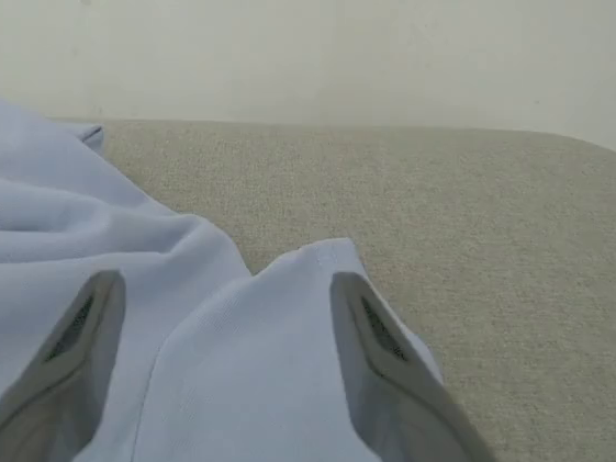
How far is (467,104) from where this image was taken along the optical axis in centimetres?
56.4

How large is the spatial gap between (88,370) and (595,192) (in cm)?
37.7

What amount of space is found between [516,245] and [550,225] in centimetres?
3.6

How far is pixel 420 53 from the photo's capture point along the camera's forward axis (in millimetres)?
522

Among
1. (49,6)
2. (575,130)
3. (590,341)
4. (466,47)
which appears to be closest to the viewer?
(590,341)

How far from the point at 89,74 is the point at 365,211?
334 mm

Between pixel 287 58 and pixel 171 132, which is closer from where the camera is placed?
pixel 171 132

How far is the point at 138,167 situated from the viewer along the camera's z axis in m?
0.326

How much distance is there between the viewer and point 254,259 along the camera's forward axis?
270 millimetres

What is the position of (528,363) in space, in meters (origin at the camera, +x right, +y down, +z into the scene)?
(0.093, 0.057, 0.248)

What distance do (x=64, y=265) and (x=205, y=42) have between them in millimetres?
342

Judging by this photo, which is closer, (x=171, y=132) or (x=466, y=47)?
(x=171, y=132)

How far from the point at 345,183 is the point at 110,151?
6.01 inches

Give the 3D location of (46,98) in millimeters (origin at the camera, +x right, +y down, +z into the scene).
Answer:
(-261, -133, 510)

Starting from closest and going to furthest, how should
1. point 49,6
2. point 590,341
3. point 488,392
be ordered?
point 488,392 < point 590,341 < point 49,6

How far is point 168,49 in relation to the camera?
49.2 centimetres

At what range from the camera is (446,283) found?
279 mm

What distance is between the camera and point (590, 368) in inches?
9.93

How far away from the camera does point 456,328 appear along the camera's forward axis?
25.6 cm

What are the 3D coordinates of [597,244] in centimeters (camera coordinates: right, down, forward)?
(16.2, 0.7, 33.0)

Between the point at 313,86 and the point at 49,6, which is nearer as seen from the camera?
the point at 49,6

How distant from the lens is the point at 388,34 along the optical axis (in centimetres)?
50.6

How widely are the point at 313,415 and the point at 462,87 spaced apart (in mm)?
433
